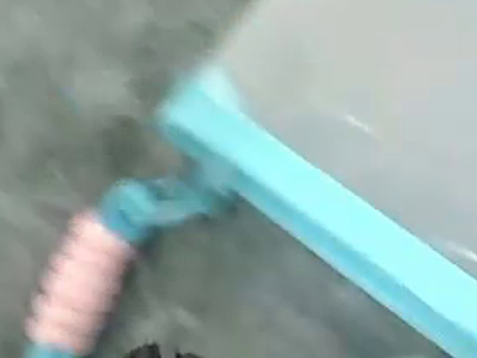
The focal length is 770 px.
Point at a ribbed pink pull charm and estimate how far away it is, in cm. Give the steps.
Location: (80, 285)
Opposite edges: (53, 346), (106, 228)
Apparent span = sqrt((106 - 53)^2 + (346 - 228)^2) = 129 px
Actual span: about 3.3 cm
Depth = focal length * actual span / apparent span = 770 * 3.3 / 129 = 19.7 cm
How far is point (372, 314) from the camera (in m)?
0.195
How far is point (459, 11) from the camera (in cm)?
19.9
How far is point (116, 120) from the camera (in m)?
0.198
